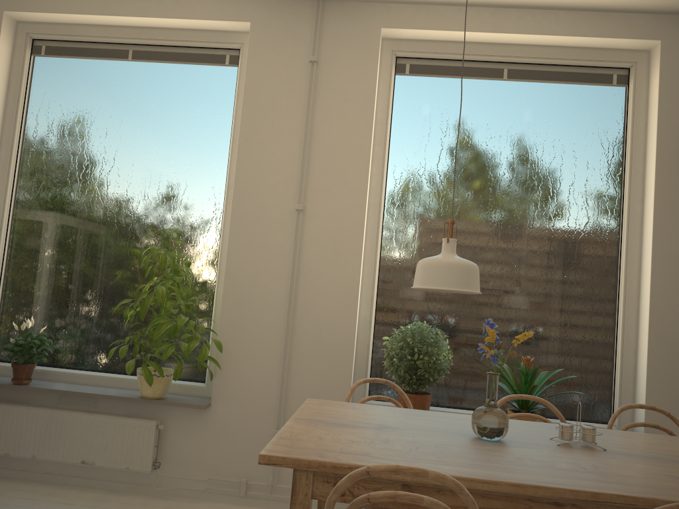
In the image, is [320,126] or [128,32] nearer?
[320,126]

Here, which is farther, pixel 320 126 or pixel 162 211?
pixel 162 211

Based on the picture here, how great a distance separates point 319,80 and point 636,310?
2.21 meters

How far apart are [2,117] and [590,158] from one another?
3590 millimetres

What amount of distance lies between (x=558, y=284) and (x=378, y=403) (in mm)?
1234

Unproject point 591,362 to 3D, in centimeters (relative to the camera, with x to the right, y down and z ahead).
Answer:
(141, 63, 331)

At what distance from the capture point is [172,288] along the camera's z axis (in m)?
3.24

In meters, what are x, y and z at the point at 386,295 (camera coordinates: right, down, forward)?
(0.28, 0.27, 3.44)

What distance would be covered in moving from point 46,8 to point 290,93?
162 cm

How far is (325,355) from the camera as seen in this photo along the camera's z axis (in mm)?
3259

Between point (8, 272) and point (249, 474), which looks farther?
point (8, 272)

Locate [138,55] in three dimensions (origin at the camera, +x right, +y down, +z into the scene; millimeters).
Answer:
(-1267, -1228, 3703)

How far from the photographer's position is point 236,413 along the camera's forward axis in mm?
3271

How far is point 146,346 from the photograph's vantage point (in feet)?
11.6

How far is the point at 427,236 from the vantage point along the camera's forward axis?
3447mm

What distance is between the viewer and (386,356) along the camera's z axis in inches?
128

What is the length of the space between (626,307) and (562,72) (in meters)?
1.41

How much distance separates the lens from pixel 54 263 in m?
3.62

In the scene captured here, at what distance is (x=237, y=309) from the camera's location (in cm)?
333

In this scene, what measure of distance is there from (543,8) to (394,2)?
84 cm

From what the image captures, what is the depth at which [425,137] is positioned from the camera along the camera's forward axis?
3504 mm
